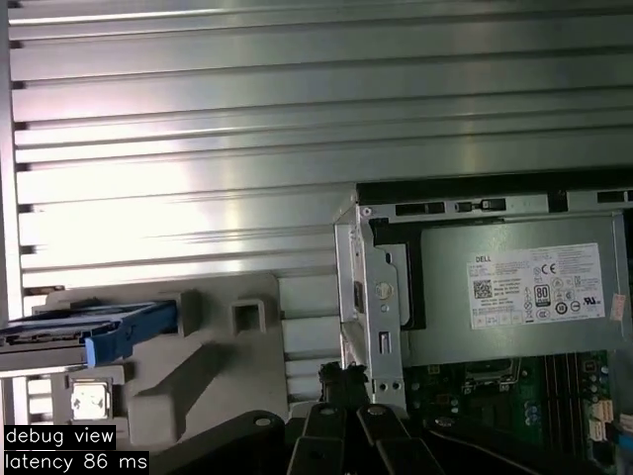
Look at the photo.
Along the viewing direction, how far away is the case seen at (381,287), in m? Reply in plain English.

0.204m from the camera.

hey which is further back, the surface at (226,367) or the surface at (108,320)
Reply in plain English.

The surface at (226,367) is the more distant one.

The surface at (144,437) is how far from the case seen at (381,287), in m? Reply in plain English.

About 0.162m apart.

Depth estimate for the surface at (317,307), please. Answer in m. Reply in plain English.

Looks like 0.374m.

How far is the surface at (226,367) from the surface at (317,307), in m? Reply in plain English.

Roughly 0.102m.

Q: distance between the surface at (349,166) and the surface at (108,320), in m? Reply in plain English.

Roughly 0.244m in a straight line.

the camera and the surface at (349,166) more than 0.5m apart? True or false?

false

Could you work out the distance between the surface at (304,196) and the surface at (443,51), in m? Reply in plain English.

They're about 0.200m apart.

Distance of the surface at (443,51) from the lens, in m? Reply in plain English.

Depth: 0.384m.

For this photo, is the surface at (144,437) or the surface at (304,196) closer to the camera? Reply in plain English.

The surface at (144,437) is closer.

